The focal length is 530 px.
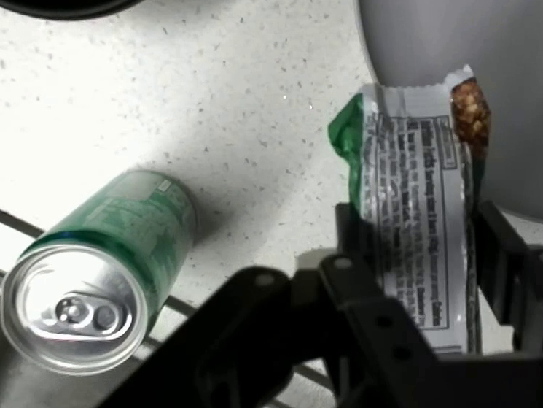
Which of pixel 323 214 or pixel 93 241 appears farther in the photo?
pixel 323 214

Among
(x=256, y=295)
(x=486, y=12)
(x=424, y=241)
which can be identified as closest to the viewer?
(x=256, y=295)

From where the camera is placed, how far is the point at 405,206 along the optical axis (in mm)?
153

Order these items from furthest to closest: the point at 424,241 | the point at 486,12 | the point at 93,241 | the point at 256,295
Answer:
the point at 486,12
the point at 93,241
the point at 424,241
the point at 256,295

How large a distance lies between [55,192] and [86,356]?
0.121 metres

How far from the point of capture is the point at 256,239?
1.001 ft

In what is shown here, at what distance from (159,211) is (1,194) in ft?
0.370

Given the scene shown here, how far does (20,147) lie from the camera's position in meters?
0.297

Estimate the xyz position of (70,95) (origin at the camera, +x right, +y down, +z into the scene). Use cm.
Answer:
(-10.4, -5.7, 28.6)

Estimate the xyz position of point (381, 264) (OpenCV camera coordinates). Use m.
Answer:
(0.033, 0.018, 0.156)

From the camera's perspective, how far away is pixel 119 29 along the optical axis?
274 millimetres

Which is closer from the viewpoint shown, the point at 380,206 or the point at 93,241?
the point at 380,206

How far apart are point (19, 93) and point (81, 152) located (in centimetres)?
4.3

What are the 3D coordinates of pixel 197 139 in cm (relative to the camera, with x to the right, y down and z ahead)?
(-3.9, -3.5, 28.9)

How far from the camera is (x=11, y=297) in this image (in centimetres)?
20.8

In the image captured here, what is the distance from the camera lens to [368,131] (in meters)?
0.158

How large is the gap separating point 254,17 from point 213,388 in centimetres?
21.1

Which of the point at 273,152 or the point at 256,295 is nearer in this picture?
the point at 256,295

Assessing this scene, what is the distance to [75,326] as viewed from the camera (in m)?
0.209

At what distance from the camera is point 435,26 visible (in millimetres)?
260

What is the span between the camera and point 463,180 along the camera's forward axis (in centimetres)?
15.1

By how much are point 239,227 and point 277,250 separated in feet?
0.084

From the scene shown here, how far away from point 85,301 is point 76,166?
0.377ft
